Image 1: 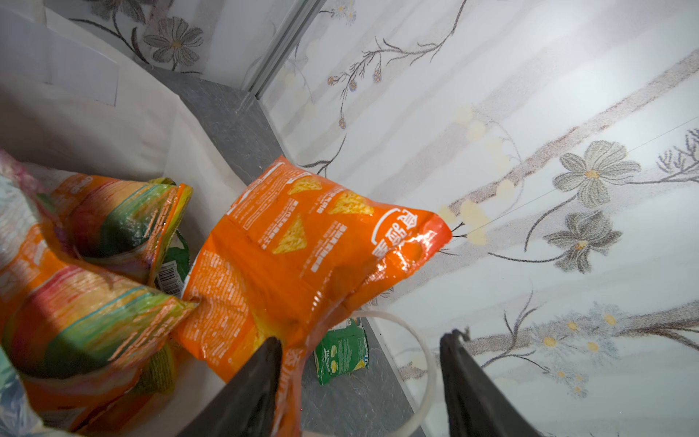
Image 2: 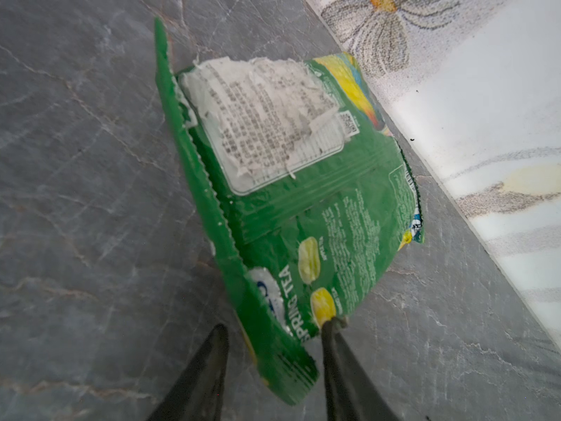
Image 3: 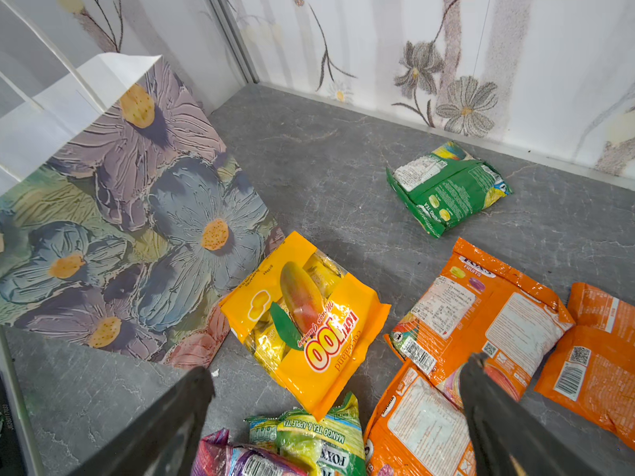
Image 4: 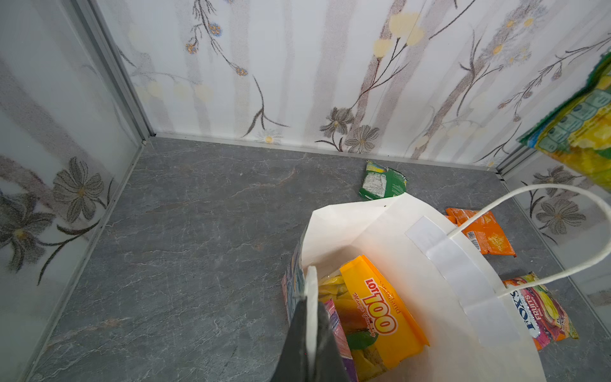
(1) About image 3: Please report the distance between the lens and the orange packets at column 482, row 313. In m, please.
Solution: 0.284 m
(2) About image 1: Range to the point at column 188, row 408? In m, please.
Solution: 0.192 m
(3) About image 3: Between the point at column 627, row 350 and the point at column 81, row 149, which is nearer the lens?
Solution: the point at column 81, row 149
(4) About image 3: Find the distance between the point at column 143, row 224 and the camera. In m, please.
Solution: 0.242 m
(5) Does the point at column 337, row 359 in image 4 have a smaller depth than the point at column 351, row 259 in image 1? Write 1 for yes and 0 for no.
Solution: 1
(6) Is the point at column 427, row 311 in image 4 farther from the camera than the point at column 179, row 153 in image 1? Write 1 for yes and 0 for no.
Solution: 1
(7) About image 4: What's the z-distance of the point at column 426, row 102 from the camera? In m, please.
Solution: 0.591 m
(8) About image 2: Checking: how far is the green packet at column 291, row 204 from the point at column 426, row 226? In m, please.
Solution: 0.164 m
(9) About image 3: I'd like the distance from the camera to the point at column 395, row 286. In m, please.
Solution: 0.355 m
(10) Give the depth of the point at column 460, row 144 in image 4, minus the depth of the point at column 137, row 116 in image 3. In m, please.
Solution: 0.512 m
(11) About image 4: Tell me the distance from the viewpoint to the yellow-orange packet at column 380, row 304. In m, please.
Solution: 0.262 m
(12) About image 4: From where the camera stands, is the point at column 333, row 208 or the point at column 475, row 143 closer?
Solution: the point at column 333, row 208
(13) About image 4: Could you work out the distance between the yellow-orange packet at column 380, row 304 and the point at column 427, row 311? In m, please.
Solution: 0.053 m
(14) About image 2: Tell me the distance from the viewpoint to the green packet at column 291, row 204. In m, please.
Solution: 0.090 m
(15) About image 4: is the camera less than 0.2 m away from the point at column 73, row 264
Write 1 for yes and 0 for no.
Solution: 0
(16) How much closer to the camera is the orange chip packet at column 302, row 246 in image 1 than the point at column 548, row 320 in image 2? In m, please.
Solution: 0.214 m
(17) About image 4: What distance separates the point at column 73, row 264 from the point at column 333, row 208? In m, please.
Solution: 0.488 m
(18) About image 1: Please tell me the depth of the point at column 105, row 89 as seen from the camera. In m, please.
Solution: 0.167 m
